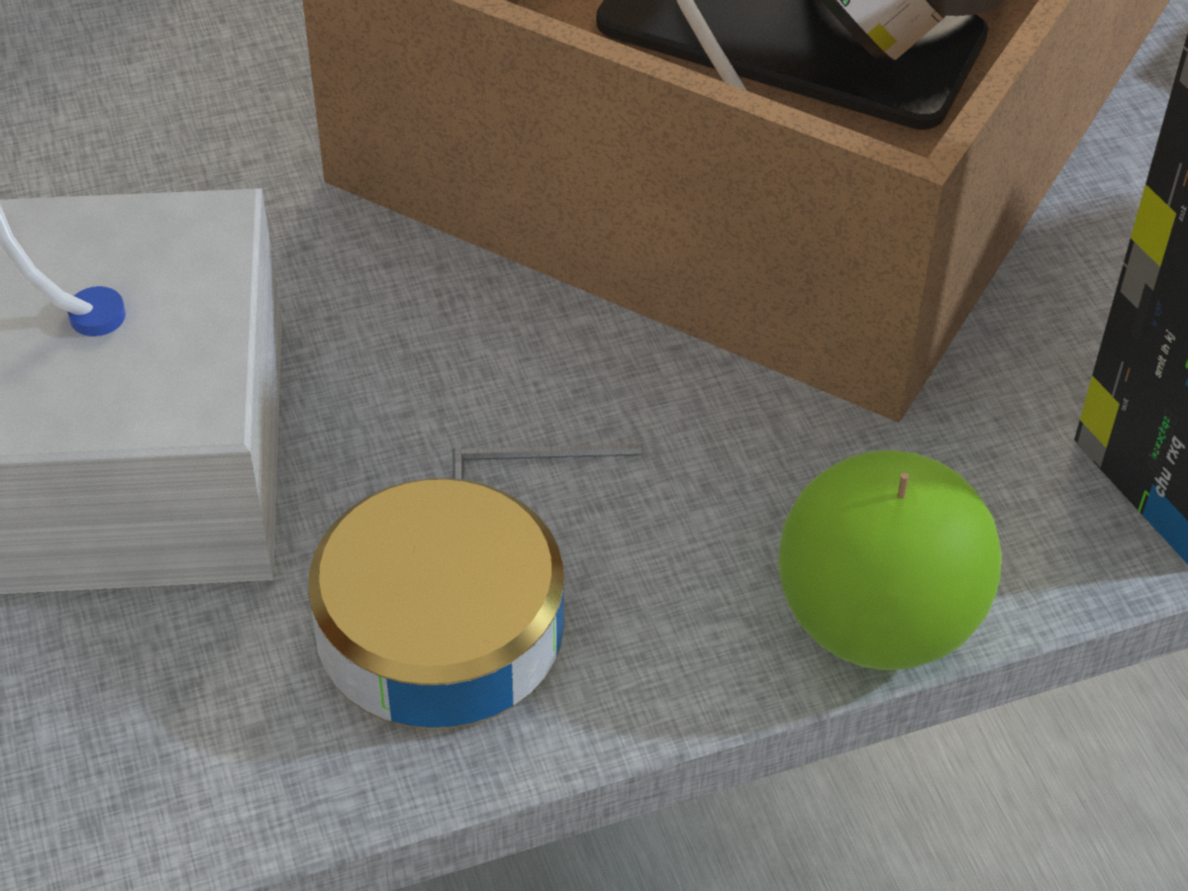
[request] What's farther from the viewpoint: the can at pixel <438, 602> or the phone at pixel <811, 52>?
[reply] phone
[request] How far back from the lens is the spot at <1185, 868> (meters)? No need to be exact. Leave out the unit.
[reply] 1.64
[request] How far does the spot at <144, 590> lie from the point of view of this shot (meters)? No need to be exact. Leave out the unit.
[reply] 0.74
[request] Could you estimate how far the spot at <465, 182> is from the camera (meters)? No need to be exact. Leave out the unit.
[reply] 0.83
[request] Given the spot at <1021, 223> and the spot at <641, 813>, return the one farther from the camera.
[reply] spot at <1021, 223>
